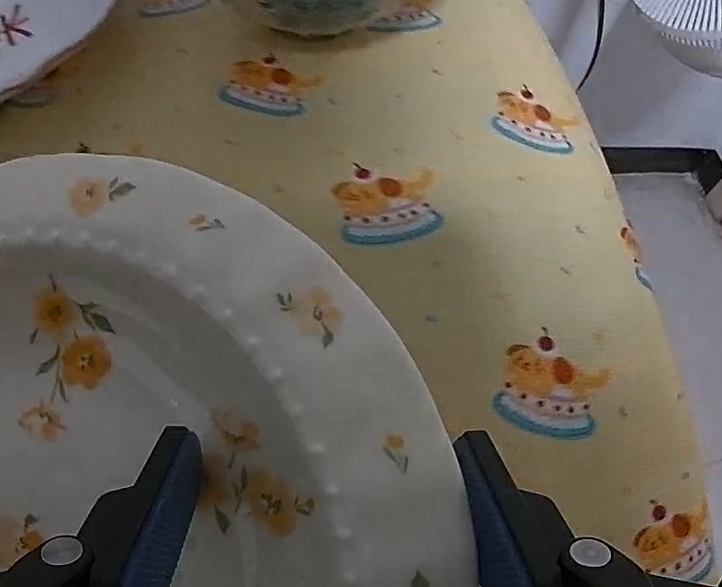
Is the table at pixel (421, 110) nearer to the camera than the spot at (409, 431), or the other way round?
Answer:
The spot at (409, 431)
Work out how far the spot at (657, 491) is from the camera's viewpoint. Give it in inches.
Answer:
Around 6.7 in
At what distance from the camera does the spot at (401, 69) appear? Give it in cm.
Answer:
Around 23.7 cm
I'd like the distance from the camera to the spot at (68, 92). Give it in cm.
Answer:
Around 22.2 cm
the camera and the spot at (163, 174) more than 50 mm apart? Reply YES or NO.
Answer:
YES
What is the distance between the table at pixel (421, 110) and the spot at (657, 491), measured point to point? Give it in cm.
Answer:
Around 17.5 cm
